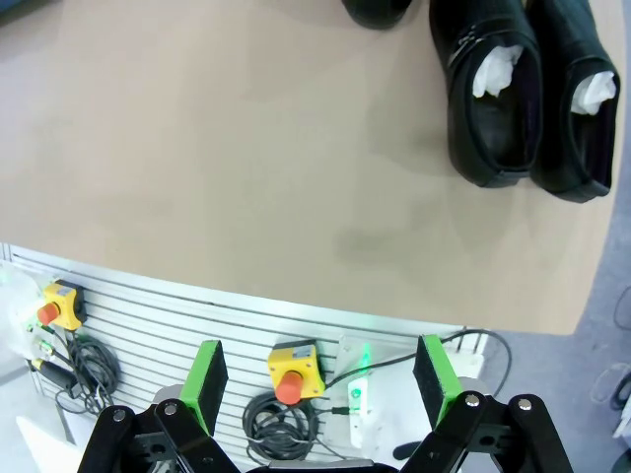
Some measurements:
In three-dimensional space, how far apart are the point at (439,162) and the point at (144,59)? Reply in plain English. In the real scene, the point at (439,162) and the point at (144,59) are separated by 35 cm, point to point.
Figure out whether the point at (544,364) or the point at (493,297) is nearer the camera. Reply in plain English. Out of the point at (493,297) and the point at (544,364), closest to the camera is the point at (493,297).
Check if the point at (310,360) is closer to camera than the point at (144,59). Return a boolean. false
How far away from the viewer does the point at (567,270) sit? Reply in plain English. The range from the camera to the point at (567,270) is 35 cm.
Depth reading at the point at (439,162)? Reply in plain English. Measured from the camera, the point at (439,162) is 34 cm away.
